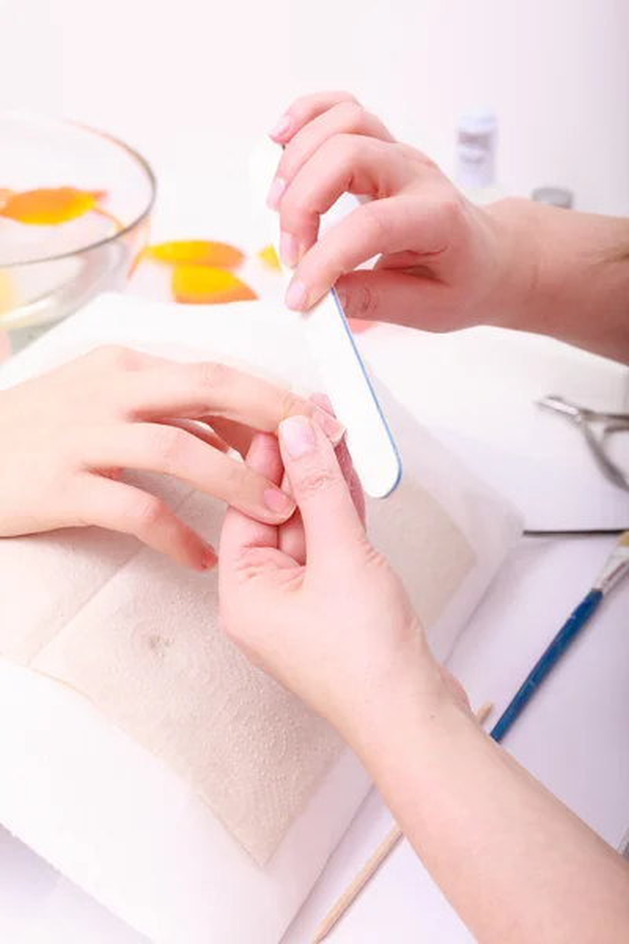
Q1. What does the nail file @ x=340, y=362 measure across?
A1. roughly 1.8 centimeters

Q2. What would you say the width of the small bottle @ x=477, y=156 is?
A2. roughly 2.6 centimeters

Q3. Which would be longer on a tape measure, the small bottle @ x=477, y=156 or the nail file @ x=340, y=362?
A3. the nail file

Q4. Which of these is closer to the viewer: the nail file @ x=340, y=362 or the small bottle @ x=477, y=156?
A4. the nail file

